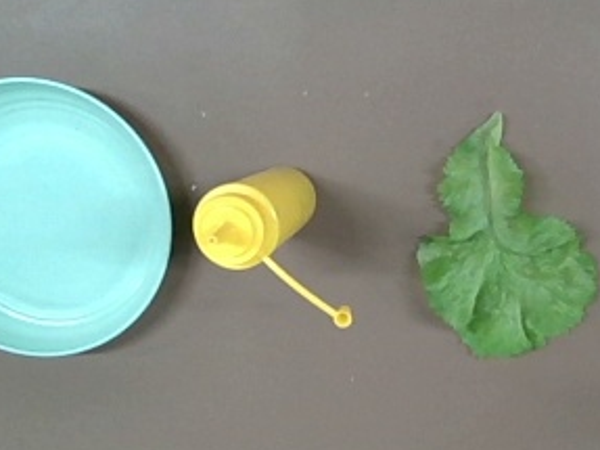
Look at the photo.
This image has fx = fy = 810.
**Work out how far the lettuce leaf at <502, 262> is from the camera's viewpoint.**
about 55.5 cm

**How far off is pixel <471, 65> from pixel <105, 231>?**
about 28.7 cm

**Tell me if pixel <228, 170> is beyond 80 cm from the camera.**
no

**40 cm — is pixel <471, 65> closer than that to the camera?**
no

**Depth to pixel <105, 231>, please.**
about 60.9 cm

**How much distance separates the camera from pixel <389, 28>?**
about 55.6 cm

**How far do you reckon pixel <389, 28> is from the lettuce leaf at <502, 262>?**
about 18.0 cm

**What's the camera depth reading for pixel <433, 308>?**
about 57.9 cm

